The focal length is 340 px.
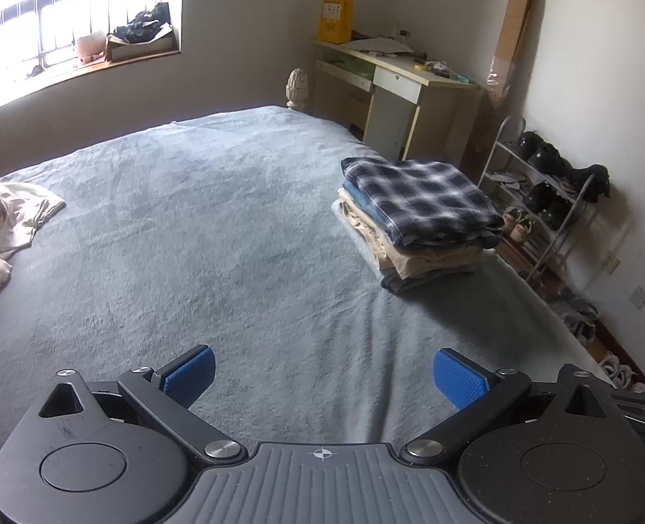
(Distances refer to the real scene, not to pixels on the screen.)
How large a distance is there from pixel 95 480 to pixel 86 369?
1.537 feet

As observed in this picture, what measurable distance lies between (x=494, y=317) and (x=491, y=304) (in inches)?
1.23

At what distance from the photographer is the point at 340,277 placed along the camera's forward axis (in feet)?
1.87

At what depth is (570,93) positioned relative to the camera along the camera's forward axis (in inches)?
39.79

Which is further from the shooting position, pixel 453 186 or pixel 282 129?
pixel 282 129

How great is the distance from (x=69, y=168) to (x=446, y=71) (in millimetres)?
1466

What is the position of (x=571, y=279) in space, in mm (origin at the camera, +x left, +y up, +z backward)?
(-1165, -77, -1282)

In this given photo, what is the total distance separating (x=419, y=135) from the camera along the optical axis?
1.35m

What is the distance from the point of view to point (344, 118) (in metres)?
1.93

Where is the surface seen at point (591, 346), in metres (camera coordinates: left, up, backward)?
(-1.202, -0.372, -1.137)

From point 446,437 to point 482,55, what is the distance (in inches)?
67.19

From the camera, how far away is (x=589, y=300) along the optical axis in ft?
4.00

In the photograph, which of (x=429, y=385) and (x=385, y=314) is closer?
(x=429, y=385)

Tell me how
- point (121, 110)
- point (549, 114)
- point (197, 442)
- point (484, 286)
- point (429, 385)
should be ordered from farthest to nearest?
point (121, 110), point (549, 114), point (484, 286), point (429, 385), point (197, 442)

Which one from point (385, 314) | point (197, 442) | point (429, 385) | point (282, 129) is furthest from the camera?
point (282, 129)

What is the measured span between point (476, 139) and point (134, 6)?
2.13 meters

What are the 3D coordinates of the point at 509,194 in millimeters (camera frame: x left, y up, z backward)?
(-866, 318, -1393)

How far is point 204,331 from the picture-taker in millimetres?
466

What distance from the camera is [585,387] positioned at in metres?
0.07

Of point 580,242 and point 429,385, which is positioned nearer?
point 429,385

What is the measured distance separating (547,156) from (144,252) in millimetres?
1336

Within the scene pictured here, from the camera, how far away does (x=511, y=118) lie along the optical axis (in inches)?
48.64

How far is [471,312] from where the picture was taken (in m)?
0.55
